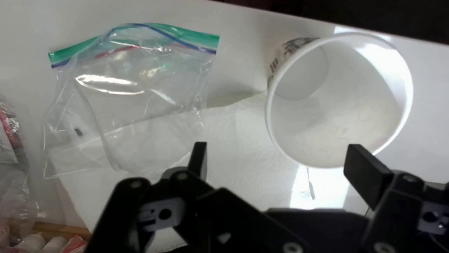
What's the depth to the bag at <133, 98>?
275 mm
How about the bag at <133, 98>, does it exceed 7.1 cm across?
yes
